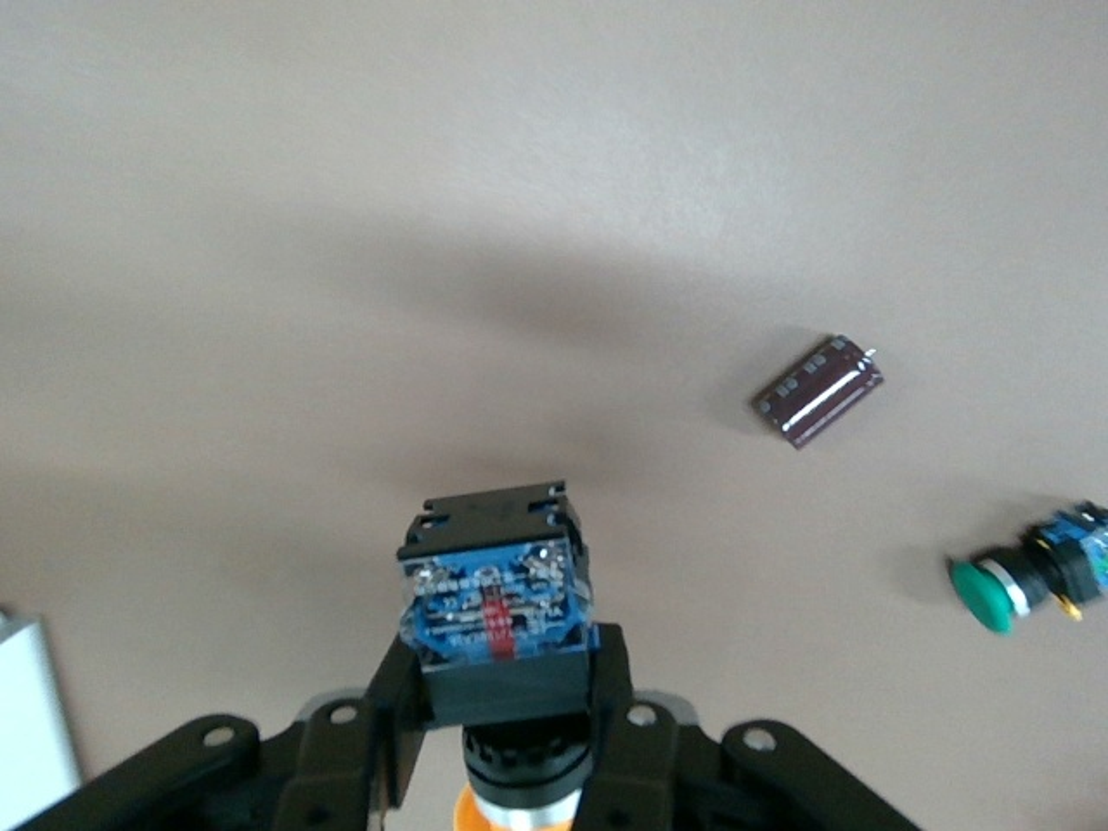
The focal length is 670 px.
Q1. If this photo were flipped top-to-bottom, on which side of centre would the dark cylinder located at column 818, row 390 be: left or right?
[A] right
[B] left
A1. [A] right

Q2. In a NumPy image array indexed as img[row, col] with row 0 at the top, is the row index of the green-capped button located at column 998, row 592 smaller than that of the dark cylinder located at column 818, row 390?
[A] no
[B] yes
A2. [A] no

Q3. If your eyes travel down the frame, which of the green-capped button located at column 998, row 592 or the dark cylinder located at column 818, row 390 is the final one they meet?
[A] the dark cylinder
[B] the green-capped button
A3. [B] the green-capped button

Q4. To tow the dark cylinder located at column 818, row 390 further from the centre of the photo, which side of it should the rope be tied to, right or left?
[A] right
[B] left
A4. [A] right

